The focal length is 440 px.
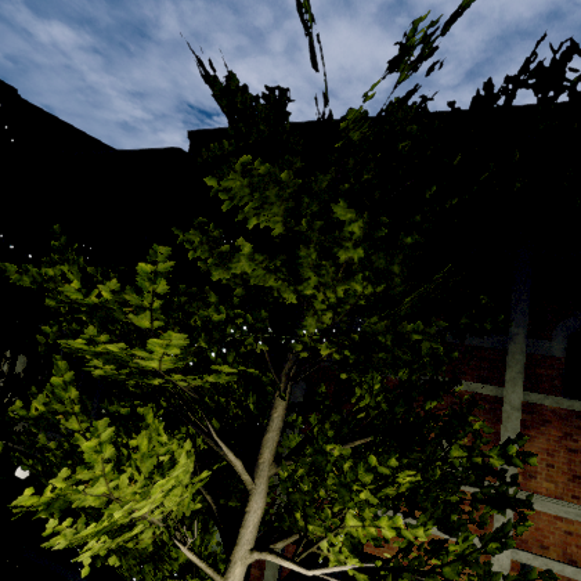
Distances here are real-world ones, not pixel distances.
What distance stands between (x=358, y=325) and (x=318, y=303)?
16.0ft

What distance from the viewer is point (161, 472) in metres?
3.91

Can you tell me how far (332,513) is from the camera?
4787mm

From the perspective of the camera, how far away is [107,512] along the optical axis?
13.4 ft

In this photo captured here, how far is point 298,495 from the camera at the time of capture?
4.40 m

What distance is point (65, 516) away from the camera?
38.1 feet

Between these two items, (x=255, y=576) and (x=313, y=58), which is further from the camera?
(x=255, y=576)

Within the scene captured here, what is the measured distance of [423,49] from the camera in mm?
2645

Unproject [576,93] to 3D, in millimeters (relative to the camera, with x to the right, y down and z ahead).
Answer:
(2110, -1457, 3090)

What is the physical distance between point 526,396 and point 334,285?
522 centimetres

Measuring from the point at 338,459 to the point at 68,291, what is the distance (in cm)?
283

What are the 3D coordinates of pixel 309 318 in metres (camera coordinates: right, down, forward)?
(0.20, 0.28, 4.47)

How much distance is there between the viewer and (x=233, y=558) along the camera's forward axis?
5.27m

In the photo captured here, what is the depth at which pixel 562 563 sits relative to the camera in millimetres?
6929

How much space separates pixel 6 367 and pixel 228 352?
39.0 feet

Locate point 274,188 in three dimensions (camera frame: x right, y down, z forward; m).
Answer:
(-0.12, -0.83, 3.57)

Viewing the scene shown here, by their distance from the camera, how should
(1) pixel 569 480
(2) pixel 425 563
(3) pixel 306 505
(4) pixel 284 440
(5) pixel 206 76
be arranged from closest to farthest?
1. (2) pixel 425 563
2. (3) pixel 306 505
3. (5) pixel 206 76
4. (4) pixel 284 440
5. (1) pixel 569 480

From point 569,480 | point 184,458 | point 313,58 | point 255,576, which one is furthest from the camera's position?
point 255,576

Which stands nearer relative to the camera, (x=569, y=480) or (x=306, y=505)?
(x=306, y=505)

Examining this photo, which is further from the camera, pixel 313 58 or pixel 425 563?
pixel 425 563

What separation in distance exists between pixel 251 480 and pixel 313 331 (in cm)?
200

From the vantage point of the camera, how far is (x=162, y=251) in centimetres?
282

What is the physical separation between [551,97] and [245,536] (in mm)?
5345
